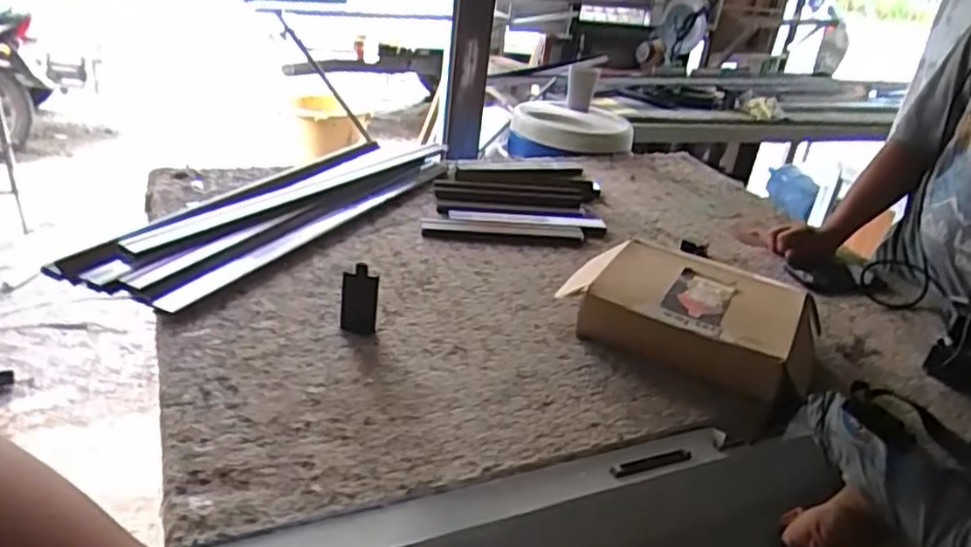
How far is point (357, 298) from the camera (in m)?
0.895
